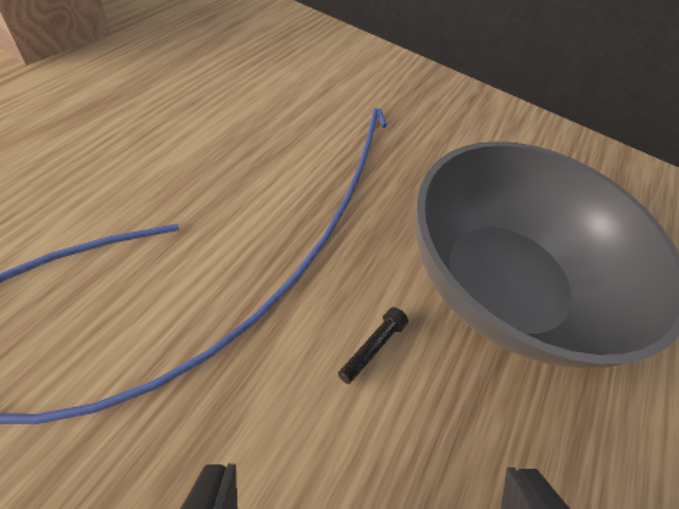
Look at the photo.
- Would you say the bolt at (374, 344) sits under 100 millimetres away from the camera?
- No
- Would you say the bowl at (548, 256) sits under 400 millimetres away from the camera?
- Yes
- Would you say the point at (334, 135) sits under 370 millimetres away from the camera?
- Yes
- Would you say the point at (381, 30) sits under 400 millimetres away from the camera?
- No
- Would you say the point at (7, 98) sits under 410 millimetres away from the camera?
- Yes
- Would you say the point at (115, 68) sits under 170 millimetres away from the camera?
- No
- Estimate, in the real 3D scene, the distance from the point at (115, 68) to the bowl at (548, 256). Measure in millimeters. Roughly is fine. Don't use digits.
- Two hundred fifty-three millimetres
